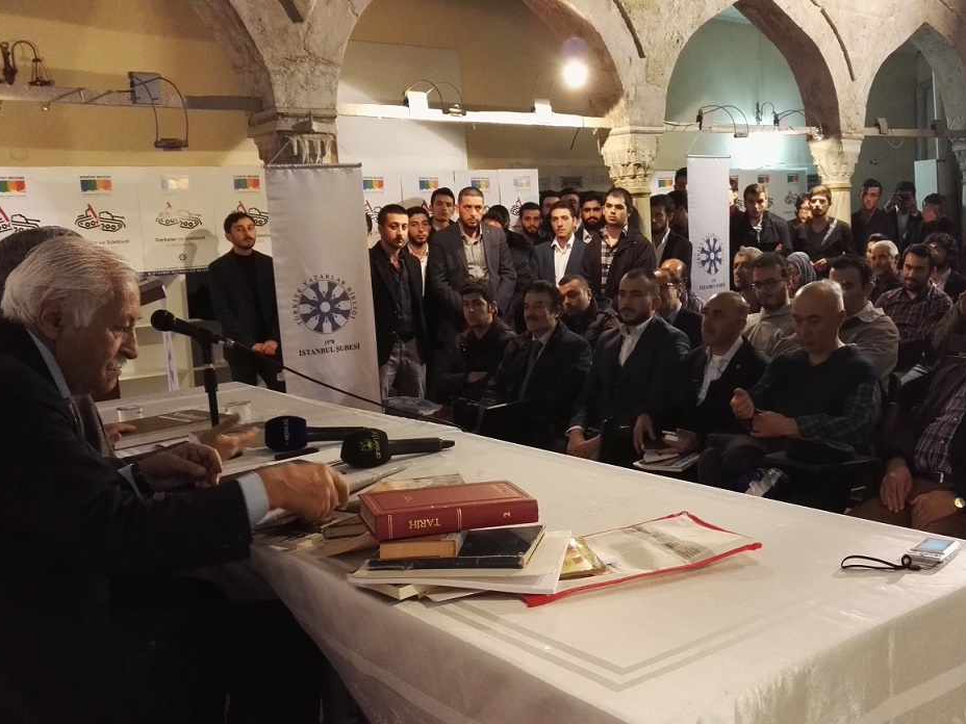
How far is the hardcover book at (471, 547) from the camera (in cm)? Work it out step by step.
Edge pixels: (378, 551), (535, 548)
Physical size across the line of sight ≈ 24.3 cm
Size in the image = √((535 − 378)² + (551 − 548)²) = 157 px
Focal length ≈ 920 px
Distance from the camera = focal length × physical size ÷ size in the image = 920 × 24.3 ÷ 157 = 142.4 cm
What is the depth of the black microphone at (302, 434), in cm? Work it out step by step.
Edge pixels: (264, 435), (367, 428)
Physical size across the line of sight ≈ 28.9 cm
Size in the image = √((367 − 264)² + (435 − 428)²) = 103 px
Distance from the camera = focal length × physical size ÷ size in the image = 920 × 28.9 ÷ 103 = 258.1 cm
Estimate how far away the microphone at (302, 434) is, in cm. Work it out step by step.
Edge pixels: (264, 428), (366, 428)
Physical size across the line of sight ≈ 28.8 cm
Size in the image = 366 − 264 = 102 px
Distance from the camera = focal length × physical size ÷ size in the image = 920 × 28.8 ÷ 102 = 259.8 cm
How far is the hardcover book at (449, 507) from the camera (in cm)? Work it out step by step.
Edge pixels: (361, 517), (538, 502)
Physical size across the line of sight ≈ 27.3 cm
Size in the image = √((538 − 361)² + (517 − 502)²) = 178 px
Distance from the camera = focal length × physical size ÷ size in the image = 920 × 27.3 ÷ 178 = 141.1 cm
